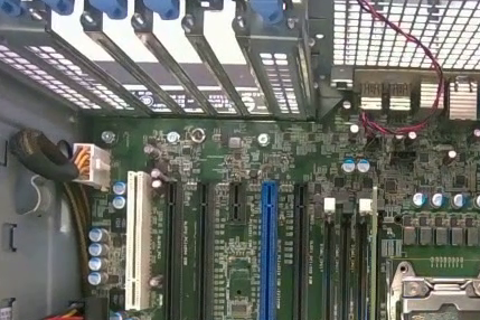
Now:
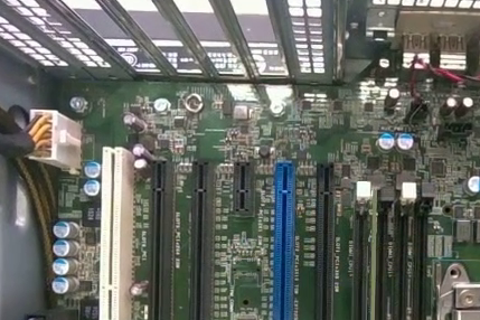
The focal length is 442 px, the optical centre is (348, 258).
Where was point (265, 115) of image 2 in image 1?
[254, 145]
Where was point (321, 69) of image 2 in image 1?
[296, 110]
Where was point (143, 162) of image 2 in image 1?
[159, 183]
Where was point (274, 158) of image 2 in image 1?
[261, 178]
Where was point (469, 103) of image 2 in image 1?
[413, 136]
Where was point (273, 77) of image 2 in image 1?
[260, 115]
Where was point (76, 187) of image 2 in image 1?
[106, 201]
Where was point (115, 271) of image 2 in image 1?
[138, 267]
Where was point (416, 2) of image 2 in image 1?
[367, 63]
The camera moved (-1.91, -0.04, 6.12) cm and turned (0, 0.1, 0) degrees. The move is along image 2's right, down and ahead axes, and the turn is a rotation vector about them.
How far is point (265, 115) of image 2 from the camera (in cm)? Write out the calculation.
In image 1: (254, 145)
Lens distortion: small
With the camera's turn undone = (254, 145) rotated by (0, -0.1, 0) degrees = (253, 145)
Parallax in y = 145 - 115 = 30 px
Pixels from centre = 145 - 258 = -113 px
Depth = (focal length × move down - pixels from centre × move ahead) / parallax = (442 × (-0.04) - (-113) × 6.12) / 30 = (-17.68 - (-691.56)) / 30 = 673.88 / 30 = 22.5 cm
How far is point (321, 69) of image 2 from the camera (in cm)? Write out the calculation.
In image 1: (296, 110)
Lens distortion: small
With the camera's turn undone = (296, 110) rotated by (0, -0.1, 0) degrees = (295, 110)
Parallax in y = 110 - 69 = 41 px
Pixels from centre = 110 - 258 = -148 px
Depth = (focal length × move down - pixels from centre × move ahead) / parallax = (442 × (-0.04) - (-148) × 6.12) / 41 = (-17.68 - (-905.76)) / 41 = 888.08 / 41 = 21.7 cm
